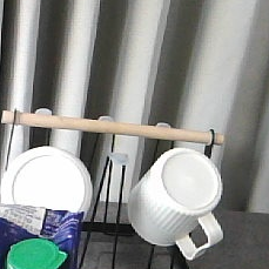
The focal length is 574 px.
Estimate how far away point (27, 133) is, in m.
0.718
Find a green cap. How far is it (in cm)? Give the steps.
Pixel: (34, 261)
Edge pixels: (4, 260), (60, 267)
Span in the image = √((60 - 4)² + (267 - 260)²) = 56 px
True span ≈ 3.4 cm
Depth = focal length × true span / span in the image = 574 × 3.4 / 56 = 34.9 cm
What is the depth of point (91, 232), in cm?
73.0
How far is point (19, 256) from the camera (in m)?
0.348
